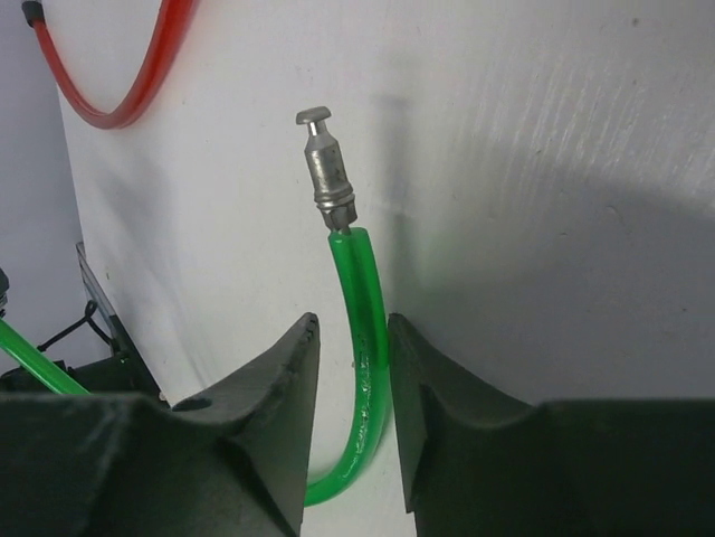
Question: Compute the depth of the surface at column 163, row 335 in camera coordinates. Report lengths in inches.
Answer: 15.7 inches.

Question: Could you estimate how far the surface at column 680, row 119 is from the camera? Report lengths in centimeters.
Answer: 8.1 centimeters.

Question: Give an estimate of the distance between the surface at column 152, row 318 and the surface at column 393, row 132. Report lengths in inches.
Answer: 14.4 inches.

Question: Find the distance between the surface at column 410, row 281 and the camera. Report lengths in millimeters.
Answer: 144 millimeters.

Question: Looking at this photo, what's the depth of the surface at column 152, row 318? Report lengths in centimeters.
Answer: 42.0 centimeters.

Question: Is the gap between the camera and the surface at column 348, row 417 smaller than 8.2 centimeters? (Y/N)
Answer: N.

